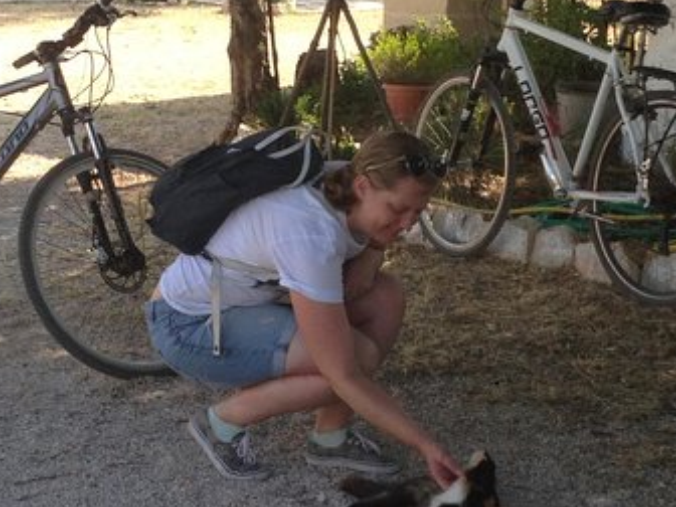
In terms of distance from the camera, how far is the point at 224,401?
160 inches

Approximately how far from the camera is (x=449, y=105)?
6.44m

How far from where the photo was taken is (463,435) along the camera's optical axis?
4170 mm

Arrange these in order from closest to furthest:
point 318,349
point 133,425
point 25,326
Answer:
point 318,349, point 133,425, point 25,326

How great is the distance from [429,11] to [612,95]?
6.77 meters

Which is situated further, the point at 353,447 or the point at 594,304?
the point at 594,304

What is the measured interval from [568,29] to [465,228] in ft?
8.24

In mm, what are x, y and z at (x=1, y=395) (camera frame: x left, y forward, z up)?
(1129, 4625, -476)

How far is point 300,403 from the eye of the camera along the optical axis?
12.2 feet

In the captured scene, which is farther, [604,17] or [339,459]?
[604,17]

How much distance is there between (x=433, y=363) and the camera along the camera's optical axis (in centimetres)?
480

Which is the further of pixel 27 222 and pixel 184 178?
pixel 27 222

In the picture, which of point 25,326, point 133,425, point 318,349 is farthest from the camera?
point 25,326

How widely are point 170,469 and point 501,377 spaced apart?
127 centimetres

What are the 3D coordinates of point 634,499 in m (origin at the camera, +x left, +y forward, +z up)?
(-0.80, 3.67, -0.67)

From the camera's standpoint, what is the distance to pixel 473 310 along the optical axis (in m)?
5.42

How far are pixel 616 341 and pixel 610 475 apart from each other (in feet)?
4.08

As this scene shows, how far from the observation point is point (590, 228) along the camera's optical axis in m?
5.66

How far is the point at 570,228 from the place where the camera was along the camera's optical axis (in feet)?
19.6

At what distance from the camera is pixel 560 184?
5.74 metres

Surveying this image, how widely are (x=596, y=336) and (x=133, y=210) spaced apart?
1.77 m

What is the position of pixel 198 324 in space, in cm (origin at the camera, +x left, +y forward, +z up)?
(39, 382, -20)

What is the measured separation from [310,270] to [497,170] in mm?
3125
